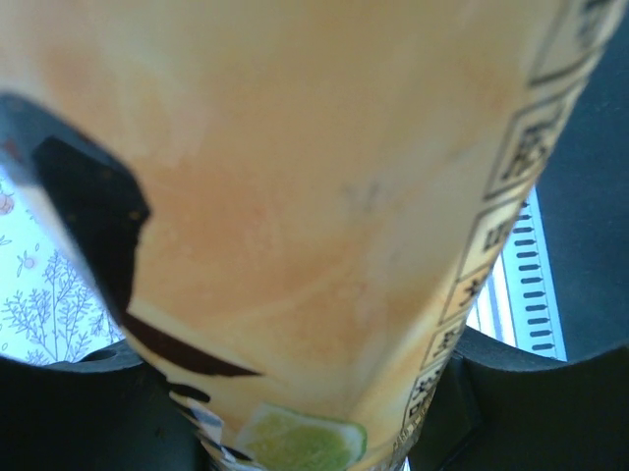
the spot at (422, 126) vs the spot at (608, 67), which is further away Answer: The spot at (608, 67)
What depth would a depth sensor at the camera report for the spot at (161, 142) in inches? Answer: 1.6 inches
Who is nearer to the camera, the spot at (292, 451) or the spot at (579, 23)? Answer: The spot at (579, 23)
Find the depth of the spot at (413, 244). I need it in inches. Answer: 1.9 inches
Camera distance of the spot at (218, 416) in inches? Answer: 2.7 inches
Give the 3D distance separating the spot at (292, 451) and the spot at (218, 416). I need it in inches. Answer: 0.7 inches
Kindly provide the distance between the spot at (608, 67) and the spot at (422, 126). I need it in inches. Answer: 17.2 inches
